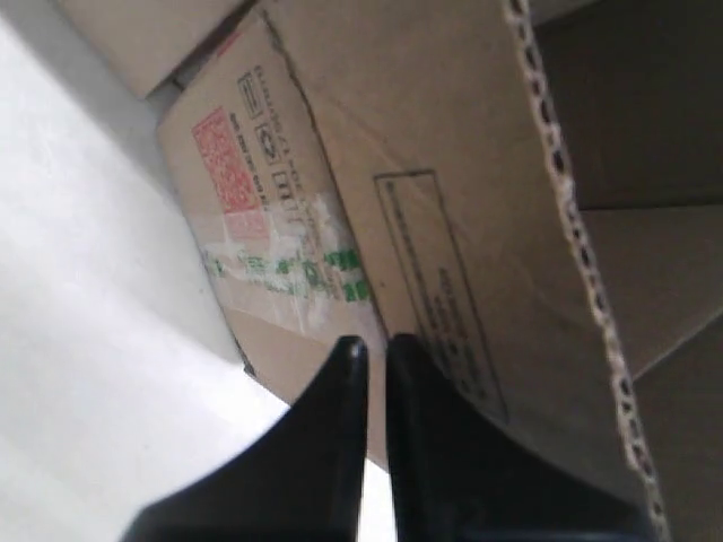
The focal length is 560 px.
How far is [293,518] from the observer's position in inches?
2.06

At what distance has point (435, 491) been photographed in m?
0.061

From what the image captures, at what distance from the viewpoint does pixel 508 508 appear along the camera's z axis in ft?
0.183

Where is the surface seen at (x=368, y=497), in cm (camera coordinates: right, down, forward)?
(0.5, 15.4, 34.9)

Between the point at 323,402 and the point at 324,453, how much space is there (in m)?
0.016

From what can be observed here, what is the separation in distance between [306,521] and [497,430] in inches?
1.43

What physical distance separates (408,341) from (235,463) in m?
0.051

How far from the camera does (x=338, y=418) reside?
0.081 metres

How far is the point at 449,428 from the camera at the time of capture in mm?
78

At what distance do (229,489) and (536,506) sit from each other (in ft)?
0.104

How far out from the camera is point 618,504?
0.057 m

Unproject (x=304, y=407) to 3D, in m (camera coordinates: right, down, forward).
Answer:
(-0.008, 0.024, 0.085)

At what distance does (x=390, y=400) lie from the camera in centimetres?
10.9

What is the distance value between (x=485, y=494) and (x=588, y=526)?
0.011 m

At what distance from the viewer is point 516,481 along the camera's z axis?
63mm

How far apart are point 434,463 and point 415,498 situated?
1.2 cm

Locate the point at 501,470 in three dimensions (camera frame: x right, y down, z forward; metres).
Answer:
(0.017, 0.026, 0.066)

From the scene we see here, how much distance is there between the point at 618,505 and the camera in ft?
0.187
